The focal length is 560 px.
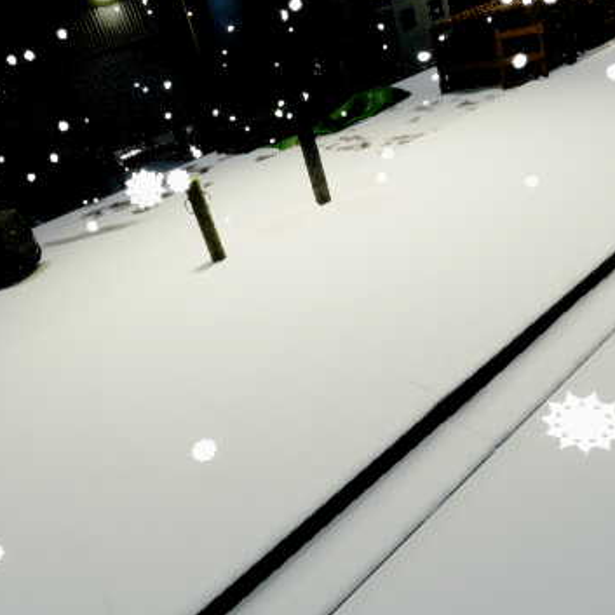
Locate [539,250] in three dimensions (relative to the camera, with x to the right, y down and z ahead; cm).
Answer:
(224, -56, 543)

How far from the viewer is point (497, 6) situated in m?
13.6

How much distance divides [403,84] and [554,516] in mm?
17791

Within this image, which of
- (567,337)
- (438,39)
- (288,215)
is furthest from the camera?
(438,39)

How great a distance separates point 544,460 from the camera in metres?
3.57

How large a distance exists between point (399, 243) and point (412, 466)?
134 inches

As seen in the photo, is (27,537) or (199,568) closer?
(199,568)

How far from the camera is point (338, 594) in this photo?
3.06 meters

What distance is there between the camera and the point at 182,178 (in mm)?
3908

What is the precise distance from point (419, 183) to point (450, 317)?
13.2ft

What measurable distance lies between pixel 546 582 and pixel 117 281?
739 centimetres

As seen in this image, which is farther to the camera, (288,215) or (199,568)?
(288,215)

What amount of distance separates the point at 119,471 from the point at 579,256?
4296 mm

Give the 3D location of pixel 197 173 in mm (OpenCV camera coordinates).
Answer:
(-2965, -3618, 14870)

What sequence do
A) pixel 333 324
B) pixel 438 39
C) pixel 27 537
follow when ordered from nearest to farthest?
pixel 27 537, pixel 333 324, pixel 438 39

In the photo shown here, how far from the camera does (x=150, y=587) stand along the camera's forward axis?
124 inches

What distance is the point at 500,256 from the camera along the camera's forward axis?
5.54 meters

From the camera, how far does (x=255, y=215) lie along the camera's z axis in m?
9.81

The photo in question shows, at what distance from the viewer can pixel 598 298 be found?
4772 millimetres

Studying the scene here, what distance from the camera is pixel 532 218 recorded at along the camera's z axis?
20.1 feet

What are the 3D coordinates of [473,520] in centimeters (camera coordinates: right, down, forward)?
(97, 125, 333)

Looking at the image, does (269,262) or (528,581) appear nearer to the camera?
(528,581)

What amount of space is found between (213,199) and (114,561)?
30.2 ft
